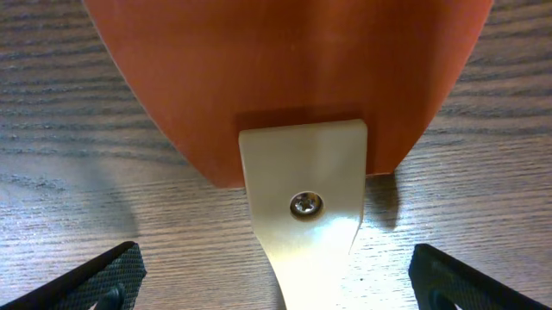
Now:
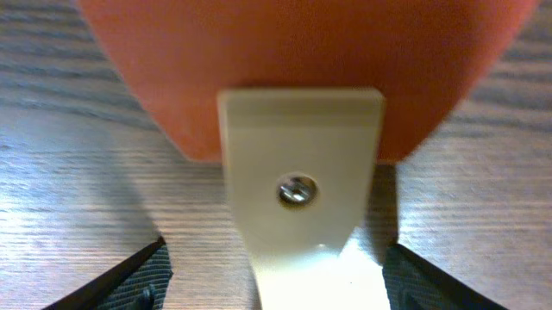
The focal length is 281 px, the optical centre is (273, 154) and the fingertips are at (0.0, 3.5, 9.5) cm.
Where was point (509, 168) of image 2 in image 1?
[484, 167]
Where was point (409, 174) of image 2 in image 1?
[399, 180]
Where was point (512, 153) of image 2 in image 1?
[484, 155]
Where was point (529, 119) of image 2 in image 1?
[494, 126]
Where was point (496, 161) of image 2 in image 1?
[472, 163]
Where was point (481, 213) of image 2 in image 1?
[466, 207]
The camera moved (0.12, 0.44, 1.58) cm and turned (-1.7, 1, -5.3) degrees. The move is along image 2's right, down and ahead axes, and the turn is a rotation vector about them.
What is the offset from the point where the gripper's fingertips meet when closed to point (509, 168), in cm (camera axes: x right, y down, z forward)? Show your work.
In image 1: (484, 167)
Lens distortion: small
Without the rotation = (484, 167) rotated by (1.7, -1, 5.3) degrees = (474, 177)
Parallax in x = 474 - 509 = -35 px
Pixels from centre = 474 - 273 = 201 px
Depth = (focal length * move right - pixels from centre * move ahead) / parallax = (281 * 0.12 - 201 * 1.58) / (-35) = (33.72 - 317.58) / (-35) = -283.86 / (-35) = 8.1 cm
Right of the camera = (x - centre x) * depth / focal length = (509 - 273) * 8.1 / 281 = 6.8 cm
Down from the camera = (y - centre y) * depth / focal length = (168 - 154) * 8.1 / 281 = 0.4 cm
From the fingertips = (right, down, depth) - fingertips = (6.8, 0.4, 8.1) - (0.0, 3.5, 9.5) = (6.8, -3.1, -1.4) cm
If I closed now, would that point be between the fingertips? no
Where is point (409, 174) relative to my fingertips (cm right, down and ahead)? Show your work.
In image 1: (399, 180)
Lens distortion: small
Without the rotation = (399, 180) rotated by (1.7, -1, 5.3) degrees = (390, 183)
Parallax in x = 390 - 409 = -19 px
Pixels from centre = 390 - 273 = 117 px
Depth = (focal length * move right - pixels from centre * move ahead) / parallax = (281 * 0.12 - 117 * 1.58) / (-19) = (33.72 - 184.86) / (-19) = -151.14 / (-19) = 8.0 cm
Right of the camera = (x - centre x) * depth / focal length = (409 - 273) * 8.0 / 281 = 3.9 cm
Down from the camera = (y - centre y) * depth / focal length = (174 - 154) * 8.0 / 281 = 0.6 cm
From the fingertips = (right, down, depth) - fingertips = (3.9, 0.6, 8.0) - (0.0, 3.5, 9.5) = (3.9, -2.9, -1.5) cm
If I closed now, would that point be between the fingertips? no
